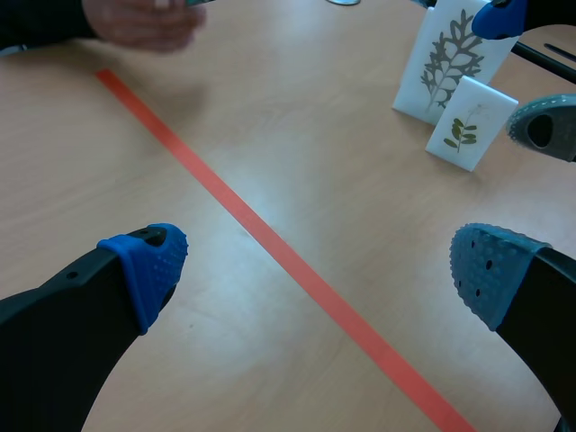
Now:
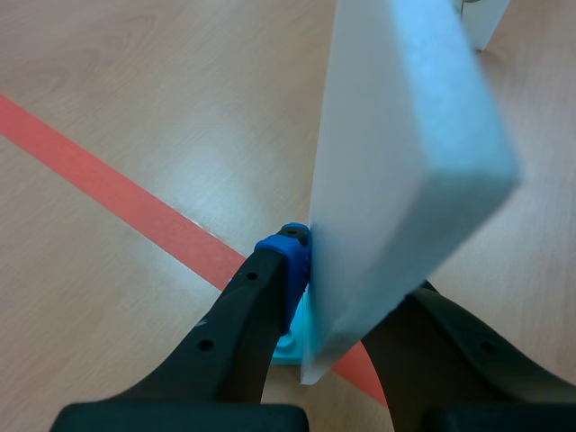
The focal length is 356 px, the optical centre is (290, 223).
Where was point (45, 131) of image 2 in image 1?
[207, 170]
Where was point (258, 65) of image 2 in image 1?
[328, 154]
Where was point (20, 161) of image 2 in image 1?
[193, 183]
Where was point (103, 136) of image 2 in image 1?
[236, 179]
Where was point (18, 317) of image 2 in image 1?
[187, 261]
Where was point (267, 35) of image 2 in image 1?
[337, 137]
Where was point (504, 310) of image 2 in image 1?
[434, 319]
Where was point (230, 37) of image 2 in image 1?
[315, 134]
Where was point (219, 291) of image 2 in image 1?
[286, 272]
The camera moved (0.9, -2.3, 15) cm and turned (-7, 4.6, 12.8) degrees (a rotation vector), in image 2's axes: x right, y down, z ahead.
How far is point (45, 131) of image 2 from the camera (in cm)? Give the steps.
In image 1: (207, 170)
Lens distortion: small
Without the rotation = (207, 170) rotated by (7, -4.6, -12.8) degrees = (159, 147)
Shift in x = 159 - 45 = 114 px
Pixels from centre = 159 - 290 = -131 px
Depth = (focal length * move right - pixels from centre * move ahead) / shift = (356 * 0.9 - (-131) * 15) / 114 = (320.4 - (-1965)) / 114 = 2285.4 / 114 = 20.0 cm
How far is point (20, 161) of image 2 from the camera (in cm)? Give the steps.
In image 1: (193, 183)
Lens distortion: small
Without the rotation = (193, 183) rotated by (7, -4.6, -12.8) degrees = (148, 164)
Shift in x = 148 - 20 = 128 px
Pixels from centre = 148 - 290 = -142 px
Depth = (focal length * move right - pixels from centre * move ahead) / shift = (356 * 0.9 - (-142) * 15) / 128 = (320.4 - (-2130)) / 128 = 2450.4 / 128 = 19.1 cm
